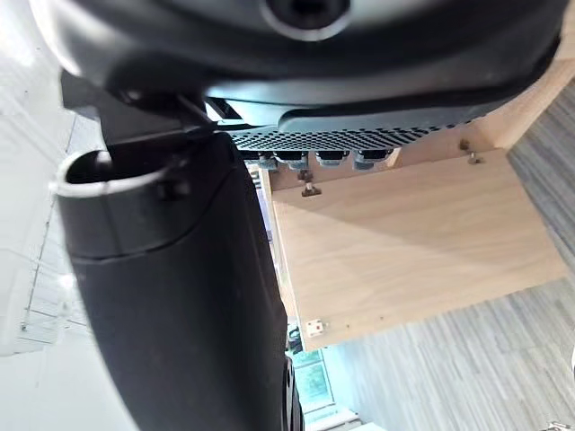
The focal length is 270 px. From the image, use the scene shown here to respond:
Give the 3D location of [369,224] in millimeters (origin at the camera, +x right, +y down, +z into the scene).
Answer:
(216, 7, 764)

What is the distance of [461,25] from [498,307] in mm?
1396

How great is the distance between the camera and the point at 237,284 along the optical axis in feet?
0.201

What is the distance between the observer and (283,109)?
0.061 meters

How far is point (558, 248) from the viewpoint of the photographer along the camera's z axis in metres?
0.798

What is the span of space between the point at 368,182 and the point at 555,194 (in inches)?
22.59

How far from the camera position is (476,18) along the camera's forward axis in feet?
0.145

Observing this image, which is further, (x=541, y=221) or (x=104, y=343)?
(x=541, y=221)

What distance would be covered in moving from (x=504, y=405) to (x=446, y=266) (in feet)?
3.057

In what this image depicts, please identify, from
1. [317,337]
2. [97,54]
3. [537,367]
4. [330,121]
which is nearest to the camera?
[97,54]

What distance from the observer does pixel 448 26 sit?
45 millimetres

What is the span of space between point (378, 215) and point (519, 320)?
76.3 cm

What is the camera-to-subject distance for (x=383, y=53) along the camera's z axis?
49 mm

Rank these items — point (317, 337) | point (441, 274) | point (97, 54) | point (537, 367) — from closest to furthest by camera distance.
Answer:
point (97, 54), point (317, 337), point (441, 274), point (537, 367)

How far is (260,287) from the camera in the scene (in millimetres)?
67

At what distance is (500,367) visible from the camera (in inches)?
45.31

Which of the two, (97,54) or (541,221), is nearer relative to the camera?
(97,54)

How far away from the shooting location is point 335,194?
0.791 metres

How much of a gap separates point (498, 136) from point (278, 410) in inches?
43.81

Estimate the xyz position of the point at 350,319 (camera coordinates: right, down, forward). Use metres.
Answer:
(0.143, 0.239, 0.672)

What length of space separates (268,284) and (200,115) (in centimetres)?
4.3

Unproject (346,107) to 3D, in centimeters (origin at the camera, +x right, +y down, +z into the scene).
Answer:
(1.2, -2.6, 6.1)

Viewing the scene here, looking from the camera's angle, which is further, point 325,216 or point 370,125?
point 325,216
